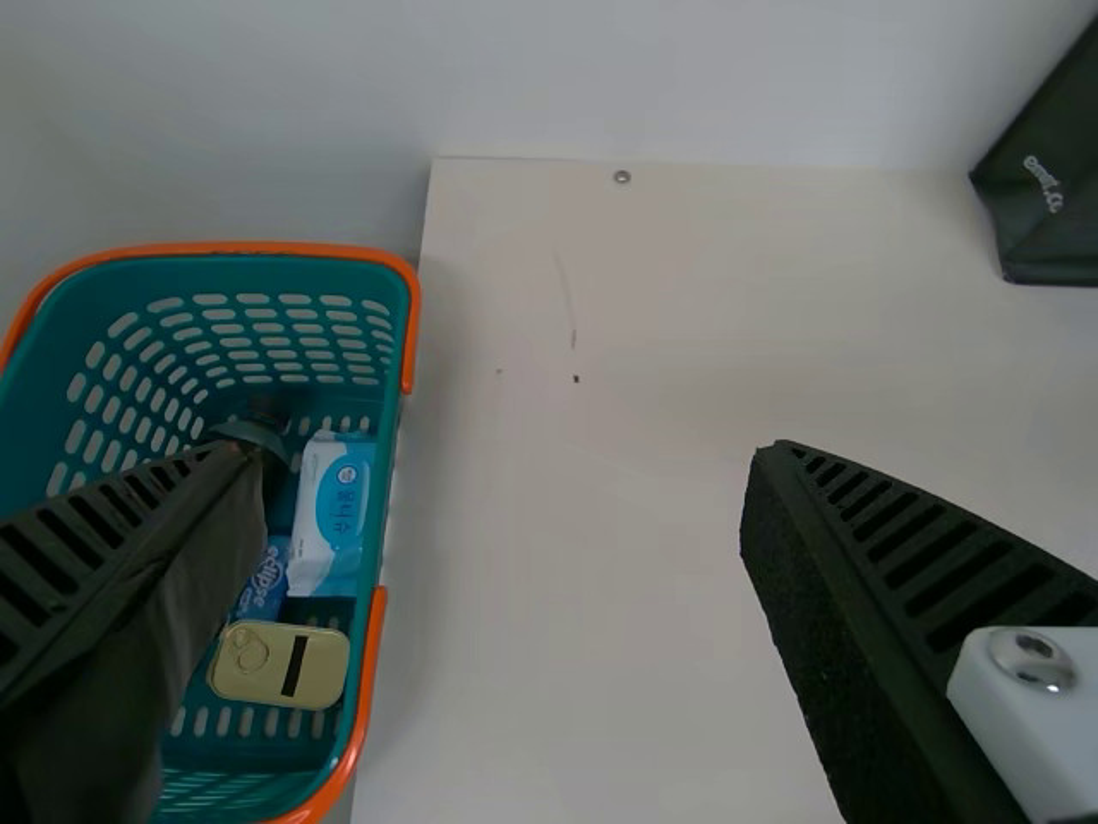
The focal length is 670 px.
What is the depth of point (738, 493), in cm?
46.4
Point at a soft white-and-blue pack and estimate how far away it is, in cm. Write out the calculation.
Position in the image: (333, 493)
Endpoints: (320, 596), (341, 433)
Size in the image = √((341 - 320)² + (596 - 433)²) = 164 px
Physical size ≈ 13.8 cm
Distance from the camera = focal length × physical size / size in the image = 670 × 13.8 / 164 = 56.4 cm
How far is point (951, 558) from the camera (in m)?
0.081
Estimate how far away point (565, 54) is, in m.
0.513
